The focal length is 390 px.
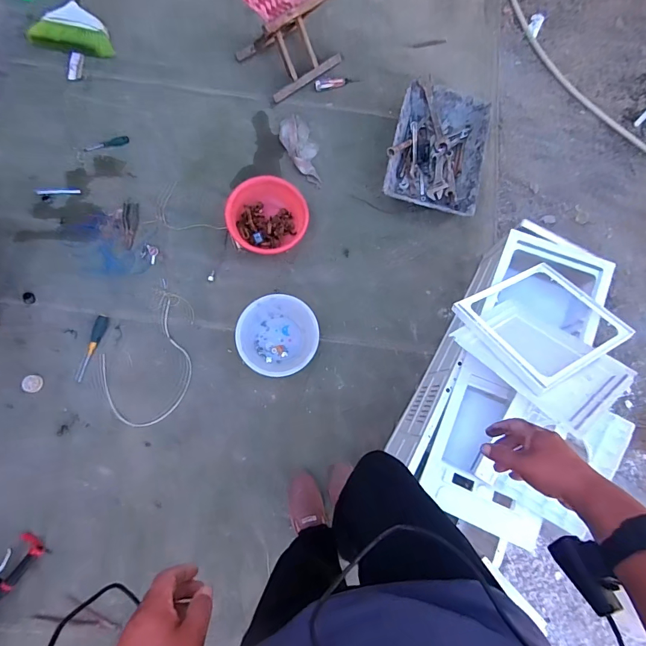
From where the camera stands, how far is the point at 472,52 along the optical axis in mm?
1492

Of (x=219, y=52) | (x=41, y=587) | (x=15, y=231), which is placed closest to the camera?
(x=41, y=587)

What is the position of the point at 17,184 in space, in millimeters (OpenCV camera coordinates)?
(-964, -439, 1241)

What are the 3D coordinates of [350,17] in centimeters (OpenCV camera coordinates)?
(10.0, -111.3, 143.3)

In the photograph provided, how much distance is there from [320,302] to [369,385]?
0.31 metres

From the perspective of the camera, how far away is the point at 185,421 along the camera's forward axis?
121.4cm

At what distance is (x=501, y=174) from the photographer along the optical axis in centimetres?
145.3

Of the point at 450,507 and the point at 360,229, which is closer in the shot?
the point at 450,507

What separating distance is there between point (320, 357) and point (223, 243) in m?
0.49

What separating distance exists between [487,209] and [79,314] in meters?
1.38

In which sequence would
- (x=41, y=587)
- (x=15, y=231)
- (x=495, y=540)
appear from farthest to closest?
1. (x=15, y=231)
2. (x=41, y=587)
3. (x=495, y=540)

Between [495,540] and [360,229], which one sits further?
[360,229]

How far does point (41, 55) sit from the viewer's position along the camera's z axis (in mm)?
1318

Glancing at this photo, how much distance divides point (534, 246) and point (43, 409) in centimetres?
152.9

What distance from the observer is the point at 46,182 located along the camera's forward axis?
1259mm

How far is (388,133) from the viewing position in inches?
56.75

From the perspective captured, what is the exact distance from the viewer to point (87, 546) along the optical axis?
1.11 metres

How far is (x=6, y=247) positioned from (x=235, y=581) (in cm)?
122.3

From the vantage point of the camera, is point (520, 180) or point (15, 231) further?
point (520, 180)

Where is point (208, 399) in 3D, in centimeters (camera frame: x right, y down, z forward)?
(-35.5, 23.7, 122.3)

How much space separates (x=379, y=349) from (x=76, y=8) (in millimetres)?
1533

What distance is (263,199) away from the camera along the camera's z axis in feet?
4.31

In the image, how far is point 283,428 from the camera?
1.23 m
